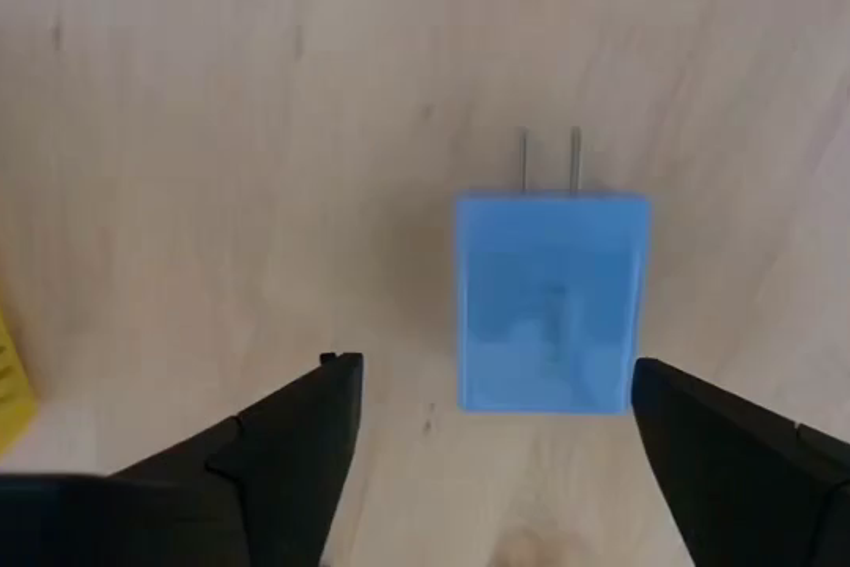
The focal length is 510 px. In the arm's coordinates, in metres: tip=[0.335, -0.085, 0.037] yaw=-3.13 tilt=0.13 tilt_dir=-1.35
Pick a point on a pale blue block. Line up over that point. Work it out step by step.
Pale blue block: at (550, 254)
Spot straight below the gripper: (491, 349)
Offset right in the picture ≈ 0.013 m
Offset up in the picture ≈ 0.024 m
Picture right, in the arm's axes = (cos(yaw), sin(yaw)) = (cos(-3.13), sin(-3.13)) = (-1.000, -0.012)
Picture up, in the arm's axes = (-sin(yaw), cos(yaw)) = (0.012, -1.000)
Move = offset right × picture right + offset up × picture up = 0.013 × (-1.000, -0.012) + 0.024 × (0.012, -1.000) = (-0.013, -0.024) m
Target = tip + move = (0.335, -0.085) + (-0.013, -0.024) = (0.322, -0.109) m
Distance to move = √((-0.013)² + (-0.024)²) = 0.027 m
Lined up to begin with (within 0.02 m)? 0.027 ≥ 0.02, so no
